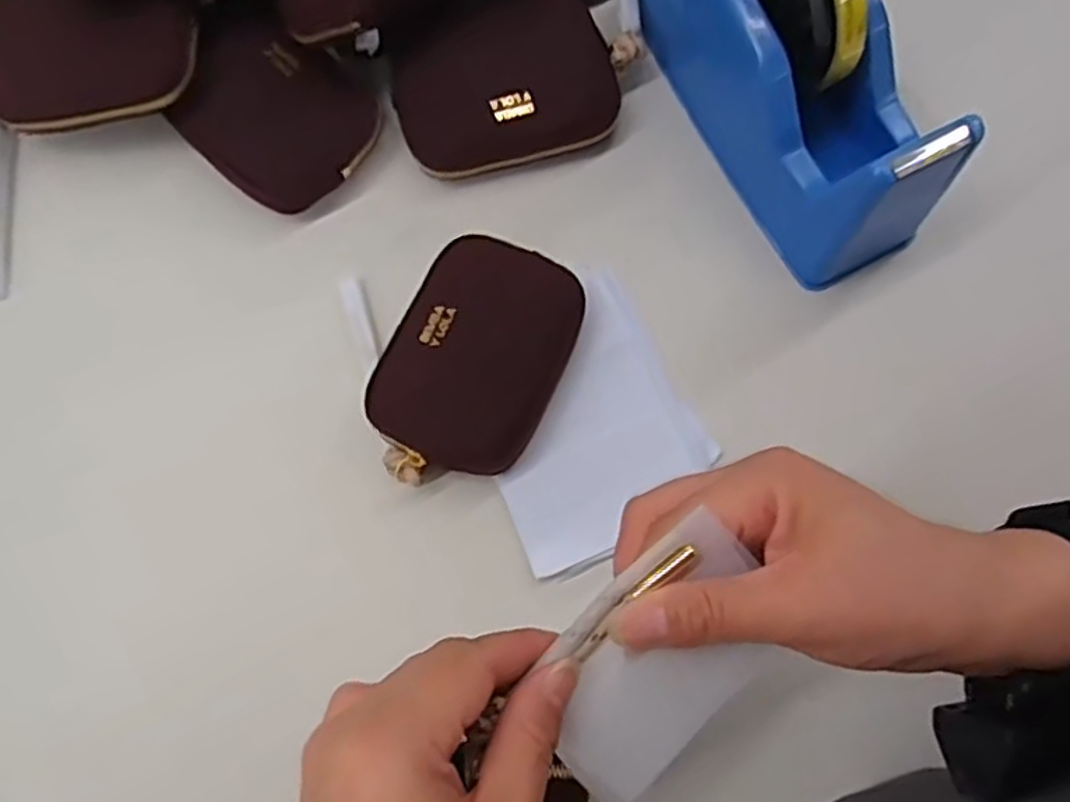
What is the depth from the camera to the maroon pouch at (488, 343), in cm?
39.7
